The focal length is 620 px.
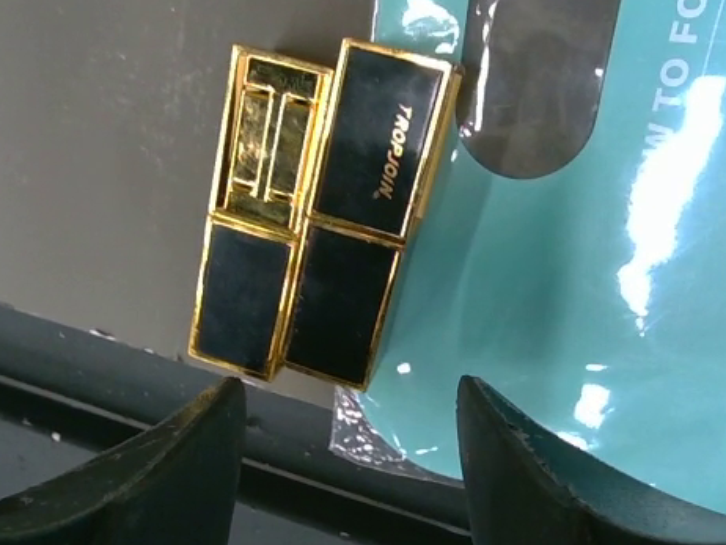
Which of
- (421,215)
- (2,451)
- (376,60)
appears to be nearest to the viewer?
(376,60)

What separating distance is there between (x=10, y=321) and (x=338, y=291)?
0.129 meters

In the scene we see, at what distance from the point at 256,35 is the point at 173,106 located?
0.029m

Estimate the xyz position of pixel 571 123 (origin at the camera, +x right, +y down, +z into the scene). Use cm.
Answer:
(4.6, -3.3, 13.8)

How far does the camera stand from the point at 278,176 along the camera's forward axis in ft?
0.446

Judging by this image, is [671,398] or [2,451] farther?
[2,451]

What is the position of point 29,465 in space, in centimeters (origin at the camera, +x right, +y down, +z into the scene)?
(-11.4, 6.6, 20.5)

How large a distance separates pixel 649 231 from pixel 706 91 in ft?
0.102

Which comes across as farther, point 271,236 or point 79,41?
point 79,41

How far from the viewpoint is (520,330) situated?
0.503 feet

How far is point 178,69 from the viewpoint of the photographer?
0.511 feet

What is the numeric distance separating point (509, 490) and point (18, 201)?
15.7cm

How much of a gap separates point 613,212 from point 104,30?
0.132 m

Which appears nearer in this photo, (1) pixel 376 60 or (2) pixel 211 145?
(1) pixel 376 60

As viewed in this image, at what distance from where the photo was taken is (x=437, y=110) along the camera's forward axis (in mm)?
123

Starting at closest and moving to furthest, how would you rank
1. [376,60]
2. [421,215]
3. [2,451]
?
[376,60] < [421,215] < [2,451]

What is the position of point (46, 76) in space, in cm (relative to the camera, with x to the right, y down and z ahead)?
(-8.4, -5.2, 16.5)

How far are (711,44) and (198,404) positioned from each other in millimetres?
127

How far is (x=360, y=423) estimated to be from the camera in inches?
6.76

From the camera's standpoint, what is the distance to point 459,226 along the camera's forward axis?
15.0cm

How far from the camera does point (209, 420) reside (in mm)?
111

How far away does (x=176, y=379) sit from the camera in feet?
0.632

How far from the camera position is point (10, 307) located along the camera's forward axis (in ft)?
0.625
